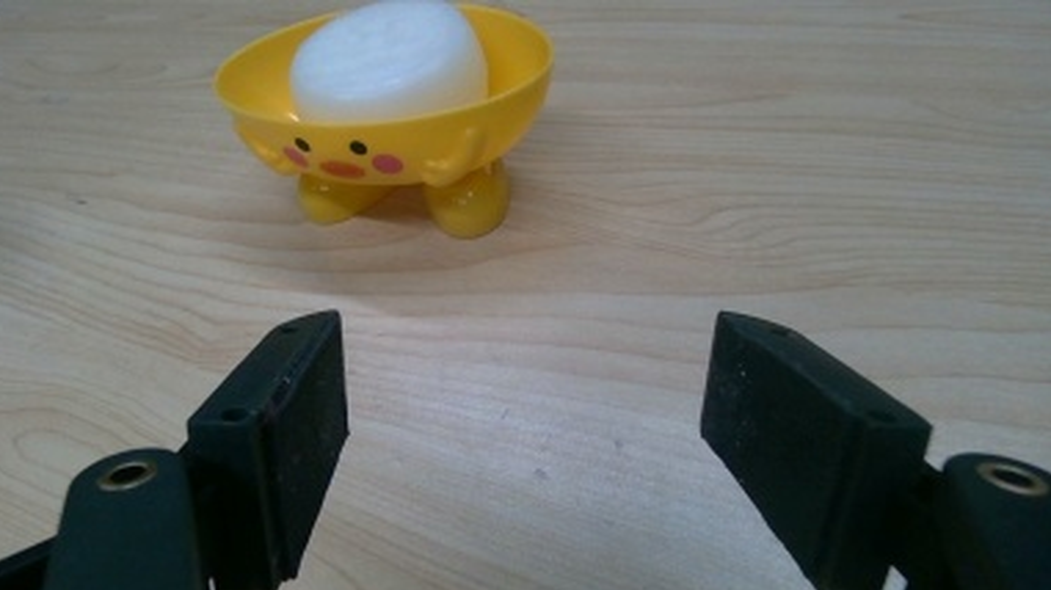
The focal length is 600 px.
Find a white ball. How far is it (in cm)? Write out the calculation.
Location: (390, 64)
Edge pixels: (290, 80), (479, 42)
Span in the image = √((479 − 290)² + (80 − 42)²) = 193 px
Actual span ≈ 6.4 cm
Depth = focal length × actual span ÷ span in the image = 600 × 6.4 ÷ 193 = 19.9 cm
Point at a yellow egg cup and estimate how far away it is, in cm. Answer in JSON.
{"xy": [439, 150], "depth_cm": 18.6}
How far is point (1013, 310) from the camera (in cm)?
16.6
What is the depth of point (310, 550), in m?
0.163
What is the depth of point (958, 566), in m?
0.059
